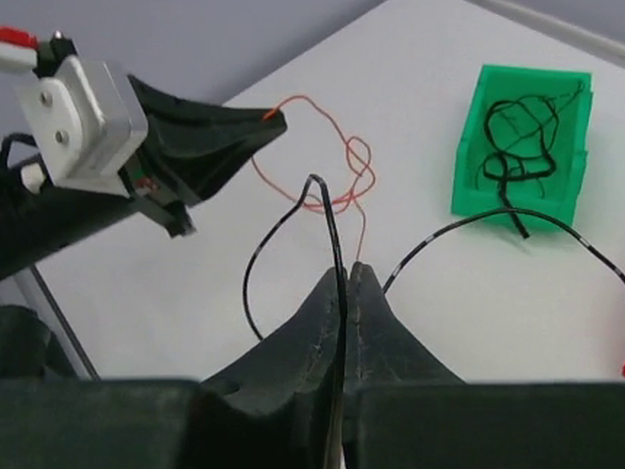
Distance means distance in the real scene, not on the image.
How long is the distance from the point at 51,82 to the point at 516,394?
0.268m

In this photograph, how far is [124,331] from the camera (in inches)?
24.19

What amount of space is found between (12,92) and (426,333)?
52.7cm

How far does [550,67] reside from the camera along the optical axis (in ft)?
2.352

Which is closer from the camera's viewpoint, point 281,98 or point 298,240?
point 298,240

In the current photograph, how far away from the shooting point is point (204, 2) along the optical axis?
738 mm

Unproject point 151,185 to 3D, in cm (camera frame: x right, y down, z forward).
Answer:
(-8.6, -2.7, 31.9)

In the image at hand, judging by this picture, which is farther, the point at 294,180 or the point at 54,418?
the point at 294,180

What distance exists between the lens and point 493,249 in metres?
0.571

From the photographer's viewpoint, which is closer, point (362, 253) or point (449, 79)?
point (362, 253)

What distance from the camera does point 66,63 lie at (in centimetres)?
25.6

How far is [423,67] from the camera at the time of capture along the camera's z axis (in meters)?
0.770

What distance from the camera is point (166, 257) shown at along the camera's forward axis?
66.2cm

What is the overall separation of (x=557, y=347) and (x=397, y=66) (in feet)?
1.483

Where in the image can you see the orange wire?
(327, 113)

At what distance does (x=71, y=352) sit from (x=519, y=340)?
1.443 ft

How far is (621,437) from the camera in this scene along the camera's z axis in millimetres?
31

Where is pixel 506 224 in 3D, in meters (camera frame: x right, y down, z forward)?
(0.198, -0.010, 0.571)

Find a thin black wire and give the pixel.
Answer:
[560,225]
